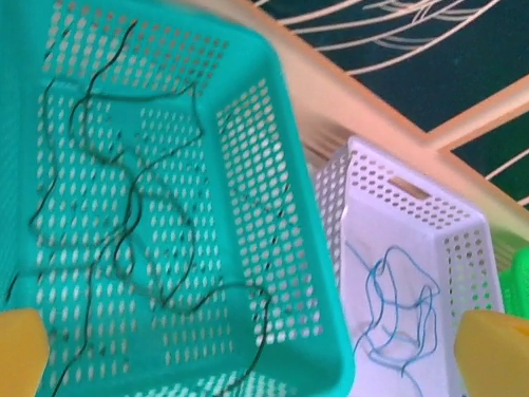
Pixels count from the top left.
**Question:** would 10 centimeters of forward travel leave the gripper short of the bright green basket at (220,204)
Answer yes or no.
**Answer:** Yes.

**Question:** Exercise: find the lateral displacement from the fingertips to the bright green basket at (220,204). No need to be exact.
**Answer:** 3 centimeters to the left.

